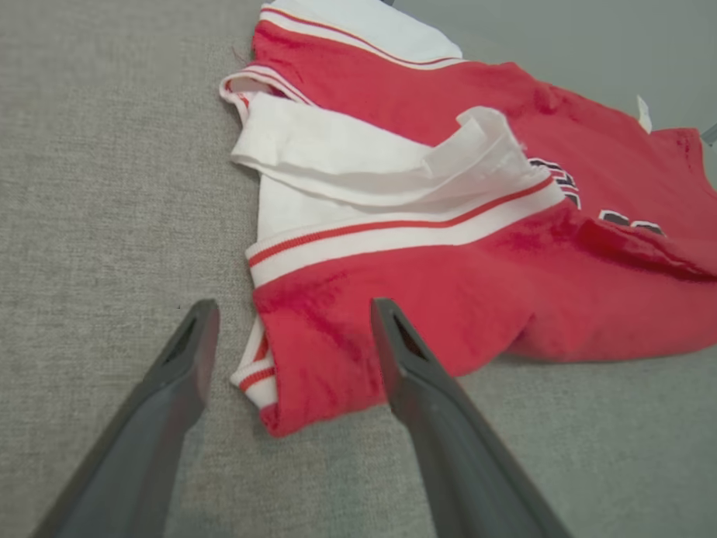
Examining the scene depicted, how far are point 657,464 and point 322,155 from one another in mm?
211

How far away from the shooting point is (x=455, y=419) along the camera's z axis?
72mm

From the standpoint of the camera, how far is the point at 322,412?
11.2 centimetres

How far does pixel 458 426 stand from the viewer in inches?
2.78

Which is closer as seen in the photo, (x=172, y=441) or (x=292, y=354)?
(x=172, y=441)

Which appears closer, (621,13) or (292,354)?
(292,354)

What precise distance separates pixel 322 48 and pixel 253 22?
0.189 ft

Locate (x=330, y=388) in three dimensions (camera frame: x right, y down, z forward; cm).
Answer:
(-0.8, 3.7, 11.5)

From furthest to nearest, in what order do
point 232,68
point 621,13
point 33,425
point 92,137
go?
point 621,13 > point 232,68 > point 92,137 > point 33,425

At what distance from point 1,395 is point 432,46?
0.31 metres

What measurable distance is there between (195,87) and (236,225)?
0.273ft

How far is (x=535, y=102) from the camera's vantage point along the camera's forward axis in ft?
0.95

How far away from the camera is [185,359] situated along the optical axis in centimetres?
7.8

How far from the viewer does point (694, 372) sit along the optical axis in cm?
23.7

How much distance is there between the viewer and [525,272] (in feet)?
0.60

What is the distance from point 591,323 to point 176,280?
0.18 m

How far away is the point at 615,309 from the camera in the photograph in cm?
19.6

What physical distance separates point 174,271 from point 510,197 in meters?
0.15

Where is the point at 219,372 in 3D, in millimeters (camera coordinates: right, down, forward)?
(-45, 34, 118)

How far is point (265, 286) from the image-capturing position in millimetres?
126

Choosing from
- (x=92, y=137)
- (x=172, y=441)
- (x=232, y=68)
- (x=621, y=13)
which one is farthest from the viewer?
(x=621, y=13)

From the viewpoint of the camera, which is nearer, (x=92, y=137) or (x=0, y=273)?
(x=0, y=273)

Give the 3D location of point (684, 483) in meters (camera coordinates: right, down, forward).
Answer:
(0.156, 0.103, 0.192)
